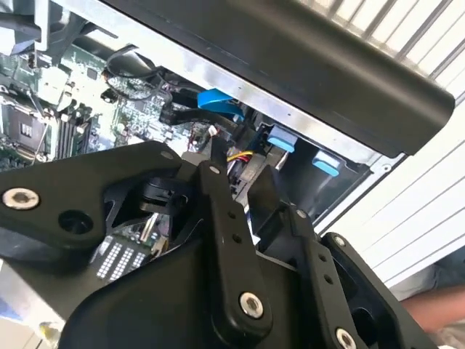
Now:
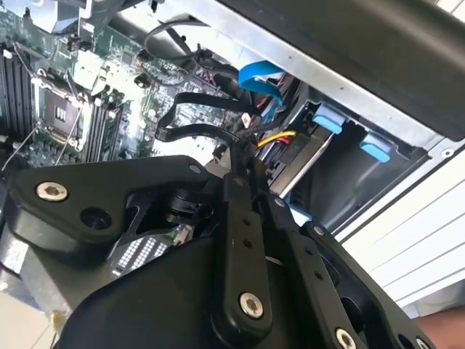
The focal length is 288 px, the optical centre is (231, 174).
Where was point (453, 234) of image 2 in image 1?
[412, 228]
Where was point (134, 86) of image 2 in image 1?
[101, 101]
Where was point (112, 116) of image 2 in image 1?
[81, 131]
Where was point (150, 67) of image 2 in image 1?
[115, 82]
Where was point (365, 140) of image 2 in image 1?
[317, 156]
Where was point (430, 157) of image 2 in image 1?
[372, 172]
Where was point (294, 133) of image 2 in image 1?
[252, 152]
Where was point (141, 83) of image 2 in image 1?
[107, 99]
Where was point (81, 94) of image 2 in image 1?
[47, 110]
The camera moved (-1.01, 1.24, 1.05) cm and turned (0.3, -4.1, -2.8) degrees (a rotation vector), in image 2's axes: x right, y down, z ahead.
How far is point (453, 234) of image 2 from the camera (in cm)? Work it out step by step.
In image 1: (412, 228)
Lens distortion: small
Corrected for the turn = (412, 228) rotated by (-0.3, 4.1, 2.8) degrees = (439, 242)
Disparity in x = 439 - 453 = -14 px
Pixels from centre = 439 - 231 = 208 px
Depth = (focal length * move right - pixels from centre * move ahead) / disparity = (288 * (-1.01) - 208 * 1.05) / (-14) = (-290.88 - 218.4) / (-14) = -509.28 / (-14) = 36.4 cm
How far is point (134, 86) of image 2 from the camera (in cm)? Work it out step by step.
In image 1: (101, 101)
Lens distortion: small
Corrected for the turn = (101, 101) rotated by (-0.3, 4.1, 2.8) degrees = (129, 99)
Disparity in y = 99 - 86 = 13 px
Pixels from centre = 99 - 174 = -75 px
Depth = (focal length * move down - pixels from centre * move ahead) / disparity = (288 * 1.24 - (-75) * 1.05) / 13 = (357.12 - (-78.75)) / 13 = 435.87 / 13 = 33.5 cm
